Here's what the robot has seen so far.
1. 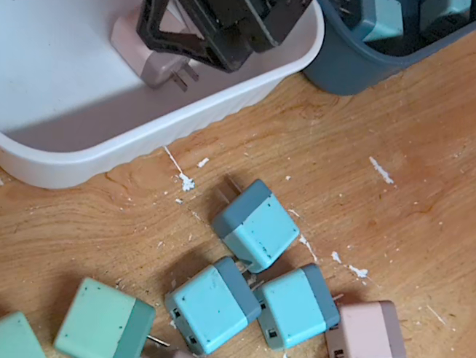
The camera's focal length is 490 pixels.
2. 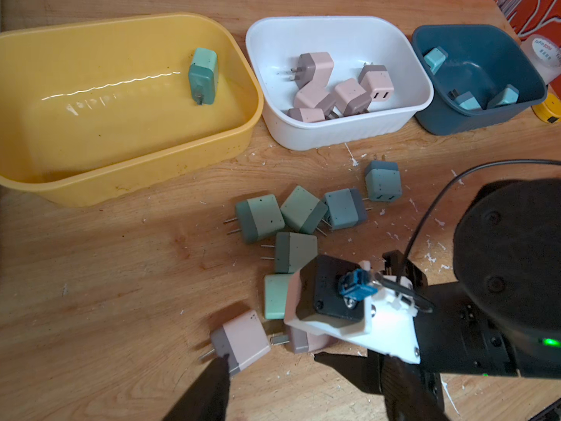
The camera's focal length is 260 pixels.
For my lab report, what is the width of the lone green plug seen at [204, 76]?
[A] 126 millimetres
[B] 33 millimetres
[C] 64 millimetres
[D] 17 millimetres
[B] 33 millimetres
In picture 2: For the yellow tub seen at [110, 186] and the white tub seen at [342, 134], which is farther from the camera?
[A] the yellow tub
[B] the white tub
[B] the white tub
